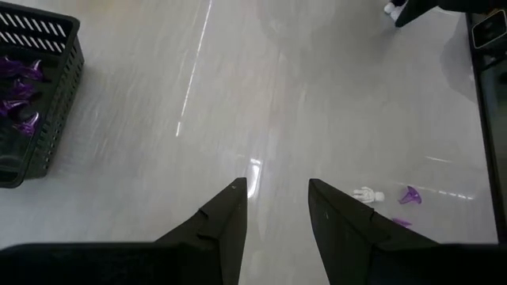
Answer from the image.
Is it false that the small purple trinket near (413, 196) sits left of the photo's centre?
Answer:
Yes
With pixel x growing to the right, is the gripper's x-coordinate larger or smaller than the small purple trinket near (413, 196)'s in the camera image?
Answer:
Smaller
